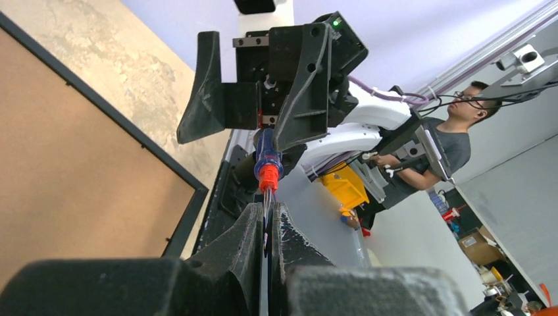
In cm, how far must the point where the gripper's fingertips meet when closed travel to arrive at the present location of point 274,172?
4.7

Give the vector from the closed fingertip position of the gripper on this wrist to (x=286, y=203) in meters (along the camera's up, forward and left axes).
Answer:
(-0.077, 0.528, -0.016)

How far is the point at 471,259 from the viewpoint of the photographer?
8.308 feet

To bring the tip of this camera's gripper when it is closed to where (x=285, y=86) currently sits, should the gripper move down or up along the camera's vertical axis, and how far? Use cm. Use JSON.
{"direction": "up", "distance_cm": 10.0}

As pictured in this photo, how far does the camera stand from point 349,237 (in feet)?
2.846

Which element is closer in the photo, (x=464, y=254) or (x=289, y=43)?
(x=289, y=43)

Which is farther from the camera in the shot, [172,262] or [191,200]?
[191,200]

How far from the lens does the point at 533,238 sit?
2355 millimetres

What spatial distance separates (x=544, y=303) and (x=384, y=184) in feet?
5.788

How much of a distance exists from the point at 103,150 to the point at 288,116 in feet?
0.832

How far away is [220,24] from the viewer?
0.658 m

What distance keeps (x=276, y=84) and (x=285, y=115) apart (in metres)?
0.084

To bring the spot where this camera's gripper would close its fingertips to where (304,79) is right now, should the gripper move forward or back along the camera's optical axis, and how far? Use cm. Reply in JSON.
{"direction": "forward", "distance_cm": 8.9}

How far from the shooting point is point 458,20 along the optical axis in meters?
0.647

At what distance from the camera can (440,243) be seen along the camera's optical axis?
8.750 ft

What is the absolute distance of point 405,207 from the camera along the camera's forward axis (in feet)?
10.392

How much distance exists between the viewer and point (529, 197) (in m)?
2.571

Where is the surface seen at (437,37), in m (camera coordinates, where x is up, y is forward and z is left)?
(0.294, 0.667, -0.367)

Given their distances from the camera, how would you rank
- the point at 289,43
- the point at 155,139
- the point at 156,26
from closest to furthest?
the point at 289,43 < the point at 155,139 < the point at 156,26

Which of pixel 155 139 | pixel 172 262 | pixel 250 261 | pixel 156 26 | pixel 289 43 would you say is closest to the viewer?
pixel 172 262

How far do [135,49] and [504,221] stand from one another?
3.173m

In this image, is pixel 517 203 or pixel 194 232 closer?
pixel 194 232

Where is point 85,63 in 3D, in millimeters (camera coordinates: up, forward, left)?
(148, 425, 300)

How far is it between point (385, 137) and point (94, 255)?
1.712 ft

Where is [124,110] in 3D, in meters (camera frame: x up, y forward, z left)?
(0.077, 0.434, 0.245)

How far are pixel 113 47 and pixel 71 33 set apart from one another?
7.0 centimetres

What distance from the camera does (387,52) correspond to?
68.8 centimetres
